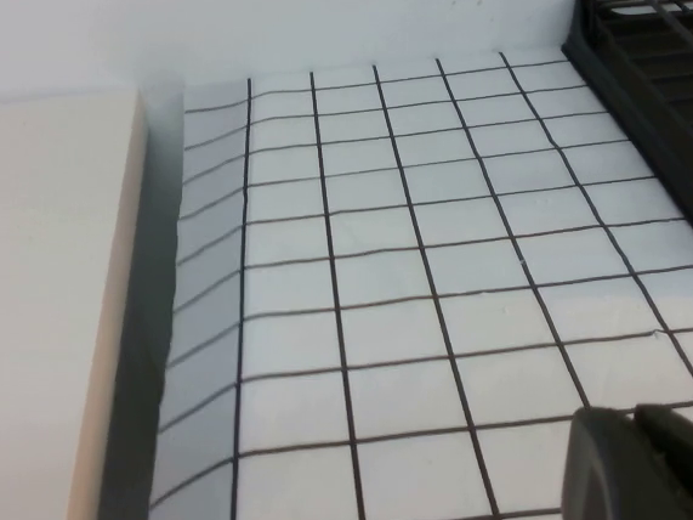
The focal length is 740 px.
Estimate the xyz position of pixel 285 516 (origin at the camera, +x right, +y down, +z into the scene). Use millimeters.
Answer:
(-25, 107, 308)

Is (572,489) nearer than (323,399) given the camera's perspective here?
Yes

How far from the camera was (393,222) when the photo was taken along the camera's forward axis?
0.453 metres

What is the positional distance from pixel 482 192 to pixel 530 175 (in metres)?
0.037

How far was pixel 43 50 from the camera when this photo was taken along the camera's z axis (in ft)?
1.893

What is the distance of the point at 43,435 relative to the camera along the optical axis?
13.86 inches

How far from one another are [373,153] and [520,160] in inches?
3.91

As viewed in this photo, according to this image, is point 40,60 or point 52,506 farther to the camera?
point 40,60

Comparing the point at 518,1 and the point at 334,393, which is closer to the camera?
the point at 334,393

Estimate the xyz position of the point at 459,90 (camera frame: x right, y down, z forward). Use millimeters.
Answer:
(87, -131, 577)

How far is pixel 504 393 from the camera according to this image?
1.153 ft

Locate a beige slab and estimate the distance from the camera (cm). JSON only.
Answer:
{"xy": [38, 314], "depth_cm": 41.6}

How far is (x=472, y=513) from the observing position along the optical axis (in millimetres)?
306

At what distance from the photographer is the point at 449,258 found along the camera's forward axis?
427 millimetres

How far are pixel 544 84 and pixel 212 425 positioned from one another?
0.380 m

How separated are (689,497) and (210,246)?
39.0cm

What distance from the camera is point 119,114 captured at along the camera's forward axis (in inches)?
23.12

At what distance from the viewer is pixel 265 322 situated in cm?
39.4
